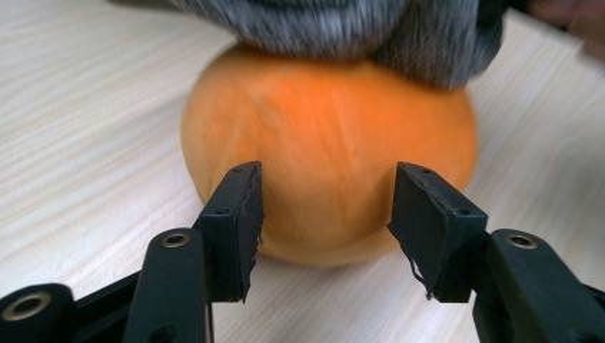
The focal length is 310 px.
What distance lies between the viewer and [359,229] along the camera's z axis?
10.7cm

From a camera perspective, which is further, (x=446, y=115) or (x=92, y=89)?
(x=92, y=89)

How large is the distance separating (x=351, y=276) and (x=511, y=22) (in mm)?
362

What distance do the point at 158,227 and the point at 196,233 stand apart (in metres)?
0.10

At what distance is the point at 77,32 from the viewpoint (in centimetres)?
24.1

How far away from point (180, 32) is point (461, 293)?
27.3 centimetres

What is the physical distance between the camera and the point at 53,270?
5.57 inches

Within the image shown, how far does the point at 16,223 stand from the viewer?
0.15 metres

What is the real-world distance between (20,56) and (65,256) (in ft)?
0.54

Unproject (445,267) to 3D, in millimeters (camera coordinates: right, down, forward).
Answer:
(34, 23, 74)

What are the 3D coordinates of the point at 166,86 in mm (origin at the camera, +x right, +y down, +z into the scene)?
(-96, -60, 219)

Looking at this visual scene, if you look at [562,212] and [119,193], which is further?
[562,212]

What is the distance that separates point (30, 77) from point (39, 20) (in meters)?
0.07

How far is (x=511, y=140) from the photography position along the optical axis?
23.5 centimetres

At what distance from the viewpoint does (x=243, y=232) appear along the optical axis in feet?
0.26

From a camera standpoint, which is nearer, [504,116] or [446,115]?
[446,115]

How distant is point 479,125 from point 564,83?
12.8cm

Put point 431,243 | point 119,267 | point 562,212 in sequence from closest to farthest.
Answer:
point 431,243 → point 119,267 → point 562,212

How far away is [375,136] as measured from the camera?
10.1 cm

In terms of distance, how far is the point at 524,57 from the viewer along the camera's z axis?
308 millimetres

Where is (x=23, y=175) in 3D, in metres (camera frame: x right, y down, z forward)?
(-0.150, 0.002, 0.166)

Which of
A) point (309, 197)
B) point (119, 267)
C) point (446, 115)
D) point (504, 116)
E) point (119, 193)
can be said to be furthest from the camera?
point (504, 116)

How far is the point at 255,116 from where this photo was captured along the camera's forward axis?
0.10 m
